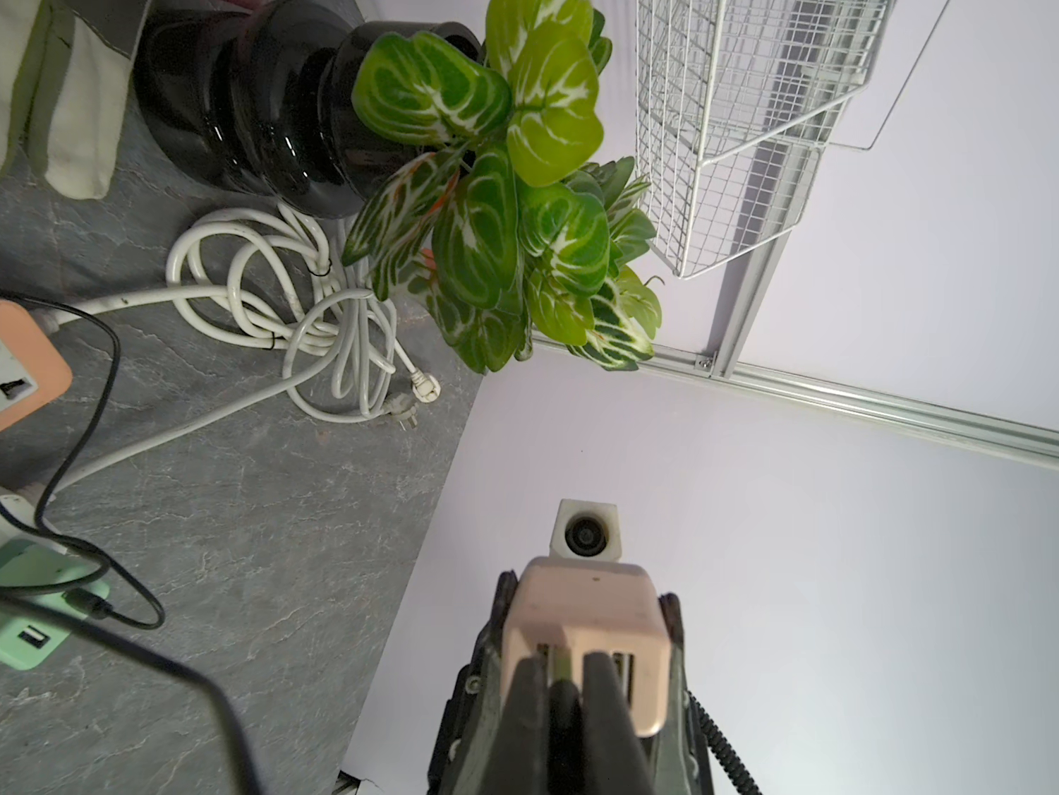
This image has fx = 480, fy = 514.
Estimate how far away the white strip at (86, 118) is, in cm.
22.3
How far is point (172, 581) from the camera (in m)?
0.347
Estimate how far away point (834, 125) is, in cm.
37.6
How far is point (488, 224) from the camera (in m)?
0.161
